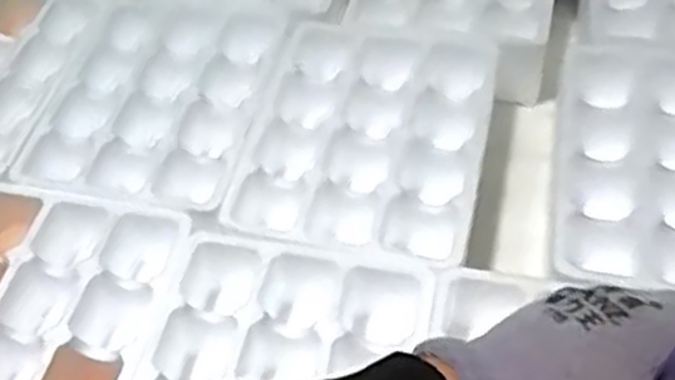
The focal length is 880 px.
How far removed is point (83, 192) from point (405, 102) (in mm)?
283

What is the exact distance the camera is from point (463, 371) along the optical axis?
0.323 meters

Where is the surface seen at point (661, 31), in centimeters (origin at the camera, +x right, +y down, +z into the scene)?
(29.3, -14.5, 82.1)

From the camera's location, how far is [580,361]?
33.0 cm

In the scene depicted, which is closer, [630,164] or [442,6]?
[630,164]

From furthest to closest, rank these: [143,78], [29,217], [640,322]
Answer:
[143,78] > [29,217] > [640,322]

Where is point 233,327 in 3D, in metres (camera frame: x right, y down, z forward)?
(-0.073, 0.096, 0.624)

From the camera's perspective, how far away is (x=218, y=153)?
2.374ft

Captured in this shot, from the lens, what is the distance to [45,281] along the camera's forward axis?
65.5 cm

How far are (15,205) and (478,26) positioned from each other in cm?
44.5

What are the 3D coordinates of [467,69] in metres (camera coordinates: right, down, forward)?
(0.118, -0.111, 0.816)

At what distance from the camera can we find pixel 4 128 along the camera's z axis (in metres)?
0.761

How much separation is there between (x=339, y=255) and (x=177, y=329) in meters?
0.128

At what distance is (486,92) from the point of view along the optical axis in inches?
30.32

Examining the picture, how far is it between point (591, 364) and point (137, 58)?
58.9 cm

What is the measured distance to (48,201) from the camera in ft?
2.315

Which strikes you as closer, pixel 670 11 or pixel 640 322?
pixel 640 322

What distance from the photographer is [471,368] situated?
12.73 inches

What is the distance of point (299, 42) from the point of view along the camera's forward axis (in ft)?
2.634

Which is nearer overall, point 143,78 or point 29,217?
point 29,217

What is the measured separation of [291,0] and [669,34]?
35.5 cm

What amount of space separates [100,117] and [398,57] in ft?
0.910

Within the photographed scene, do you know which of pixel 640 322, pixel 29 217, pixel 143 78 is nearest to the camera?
pixel 640 322
